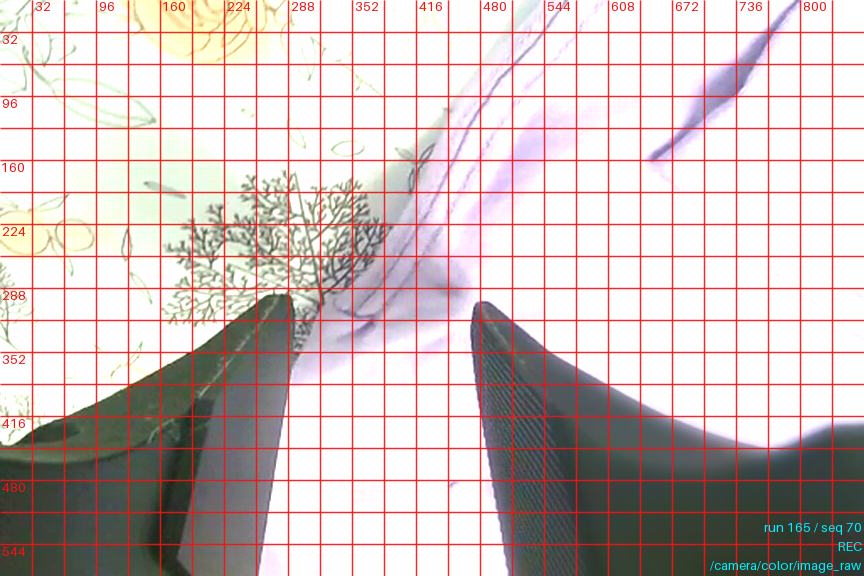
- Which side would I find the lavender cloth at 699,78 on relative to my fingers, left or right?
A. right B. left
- A
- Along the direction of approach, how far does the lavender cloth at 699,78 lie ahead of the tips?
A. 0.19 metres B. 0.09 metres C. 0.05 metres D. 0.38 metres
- C
